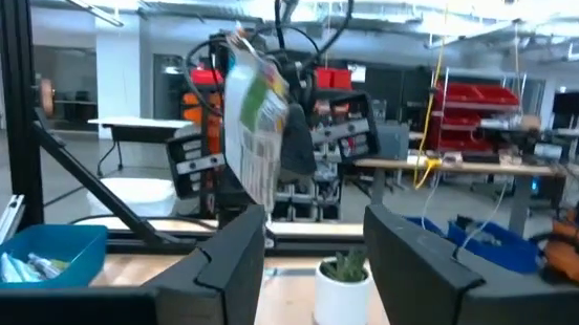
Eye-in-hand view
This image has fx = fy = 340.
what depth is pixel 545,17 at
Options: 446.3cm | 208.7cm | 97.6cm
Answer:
446.3cm
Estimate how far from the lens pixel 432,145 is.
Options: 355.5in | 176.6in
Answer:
176.6in
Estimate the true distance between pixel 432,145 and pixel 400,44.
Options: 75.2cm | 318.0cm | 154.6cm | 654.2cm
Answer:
154.6cm
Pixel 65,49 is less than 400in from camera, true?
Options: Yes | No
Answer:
Yes
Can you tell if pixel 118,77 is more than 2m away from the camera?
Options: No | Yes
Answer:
Yes
